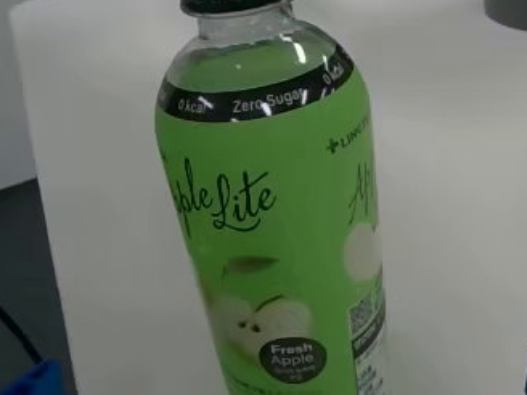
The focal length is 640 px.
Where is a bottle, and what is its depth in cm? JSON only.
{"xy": [265, 146], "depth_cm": 15.8}
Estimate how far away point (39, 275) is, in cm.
158.0
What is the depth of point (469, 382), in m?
0.278
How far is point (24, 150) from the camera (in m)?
1.897
